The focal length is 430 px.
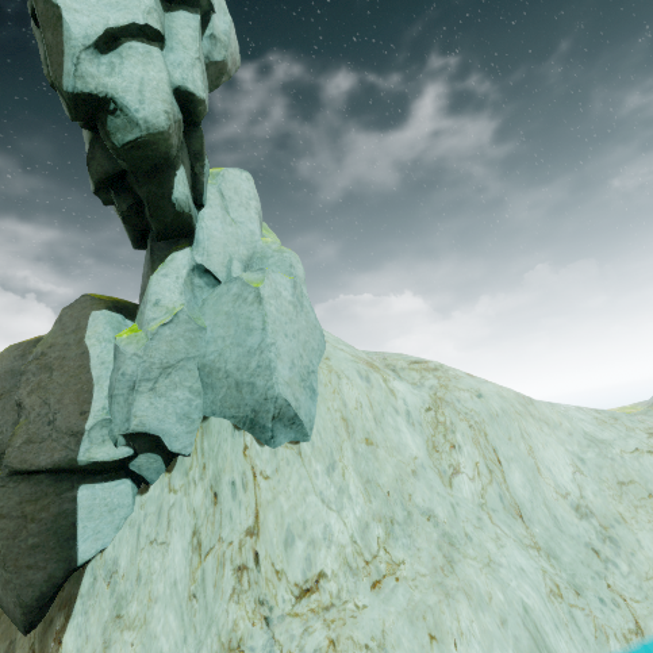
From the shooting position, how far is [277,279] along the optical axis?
16.3 metres

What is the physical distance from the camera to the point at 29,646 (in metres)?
13.7

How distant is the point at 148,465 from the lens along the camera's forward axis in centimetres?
1557

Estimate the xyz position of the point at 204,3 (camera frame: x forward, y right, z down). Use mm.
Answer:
(16320, -4238, -11272)

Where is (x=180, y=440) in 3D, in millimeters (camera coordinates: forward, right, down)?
(15321, -5156, 4093)

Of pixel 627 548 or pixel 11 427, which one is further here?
pixel 11 427

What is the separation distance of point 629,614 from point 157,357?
17.0 meters

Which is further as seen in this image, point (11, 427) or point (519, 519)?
point (11, 427)

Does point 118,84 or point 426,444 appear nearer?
point 118,84

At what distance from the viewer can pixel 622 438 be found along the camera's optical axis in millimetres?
17071

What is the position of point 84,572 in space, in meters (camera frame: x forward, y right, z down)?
(14.69, -8.32, 8.53)

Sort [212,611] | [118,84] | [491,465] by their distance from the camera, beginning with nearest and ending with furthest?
[212,611] < [118,84] < [491,465]

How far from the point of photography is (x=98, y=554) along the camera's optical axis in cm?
1490

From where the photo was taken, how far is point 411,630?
11183 millimetres

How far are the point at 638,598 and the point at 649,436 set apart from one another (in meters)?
7.25

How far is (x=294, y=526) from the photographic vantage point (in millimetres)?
13671

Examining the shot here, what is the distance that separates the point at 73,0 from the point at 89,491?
599 inches

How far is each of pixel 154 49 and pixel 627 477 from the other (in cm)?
2210

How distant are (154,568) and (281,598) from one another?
4.58 metres

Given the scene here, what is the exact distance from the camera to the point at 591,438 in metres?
17.2

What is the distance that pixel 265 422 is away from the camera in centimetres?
1482

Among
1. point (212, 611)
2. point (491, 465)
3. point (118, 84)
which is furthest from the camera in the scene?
point (491, 465)

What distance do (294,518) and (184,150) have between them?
1365 centimetres
